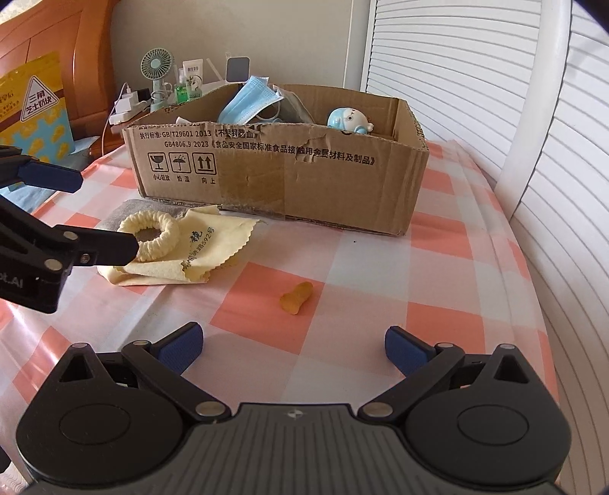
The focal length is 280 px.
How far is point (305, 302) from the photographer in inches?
6.84

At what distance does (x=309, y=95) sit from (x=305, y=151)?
0.249m

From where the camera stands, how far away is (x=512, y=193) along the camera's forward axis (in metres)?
0.286

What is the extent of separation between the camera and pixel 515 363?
0.211ft

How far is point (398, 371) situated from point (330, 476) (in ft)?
0.370

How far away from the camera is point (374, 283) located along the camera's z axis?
0.184 meters

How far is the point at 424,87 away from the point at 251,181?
552 millimetres

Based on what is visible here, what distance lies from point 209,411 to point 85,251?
9.7 centimetres

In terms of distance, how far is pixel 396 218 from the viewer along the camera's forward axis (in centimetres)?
20.0

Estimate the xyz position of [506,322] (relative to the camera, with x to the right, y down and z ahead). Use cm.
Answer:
(14.9, 4.2, 15.5)

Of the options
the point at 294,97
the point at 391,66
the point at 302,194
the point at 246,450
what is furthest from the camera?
the point at 391,66

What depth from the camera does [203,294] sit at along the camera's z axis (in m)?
0.173

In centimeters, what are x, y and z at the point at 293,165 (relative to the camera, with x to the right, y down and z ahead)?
(0.0, -6.8, 19.3)

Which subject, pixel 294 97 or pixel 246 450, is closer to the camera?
pixel 246 450

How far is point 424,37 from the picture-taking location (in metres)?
0.441

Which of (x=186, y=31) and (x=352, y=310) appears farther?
(x=186, y=31)

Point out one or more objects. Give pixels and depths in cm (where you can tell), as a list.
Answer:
- yellow snack bag (34, 110)
- pale yellow cloth (198, 251): 19.0 cm
- cardboard box (289, 175): 19.9 cm
- blue plush toy (348, 118): 29.4 cm
- checked tablecloth (342, 342): 15.2 cm
- cream scrunchie (149, 236)

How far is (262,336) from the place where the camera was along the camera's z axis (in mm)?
155
